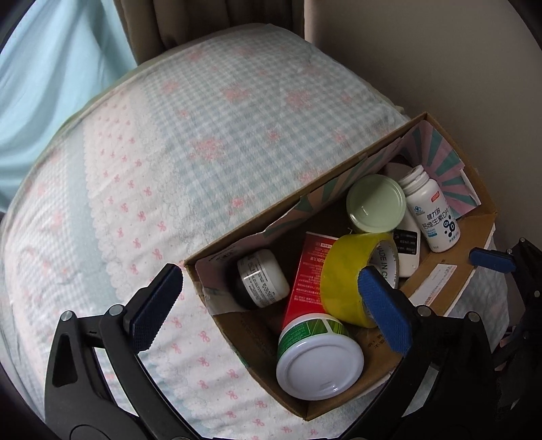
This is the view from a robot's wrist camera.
the surface at (374, 253)–the checked bedspread at (203, 135) distance ... 0.285 metres
the surface at (236, 155) range from camera ... 0.281 metres
the red carton at (307, 271) distance from viewpoint ... 0.188 metres
